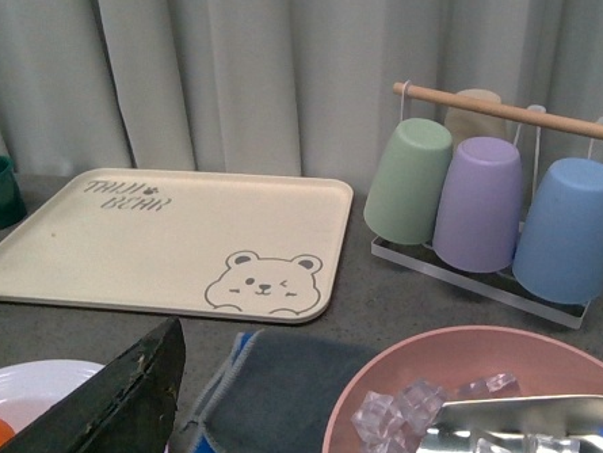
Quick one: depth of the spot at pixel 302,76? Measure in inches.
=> Estimated at 26.2 inches.
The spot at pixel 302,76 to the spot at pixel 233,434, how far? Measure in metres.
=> I'd say 0.432 metres.
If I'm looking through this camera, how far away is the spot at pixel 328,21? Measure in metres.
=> Depth: 0.610 metres.
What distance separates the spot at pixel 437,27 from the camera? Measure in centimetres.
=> The depth is 59.5 centimetres.
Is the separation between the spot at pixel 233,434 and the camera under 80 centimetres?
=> Yep
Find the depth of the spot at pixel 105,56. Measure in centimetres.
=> Its depth is about 68.3 centimetres.
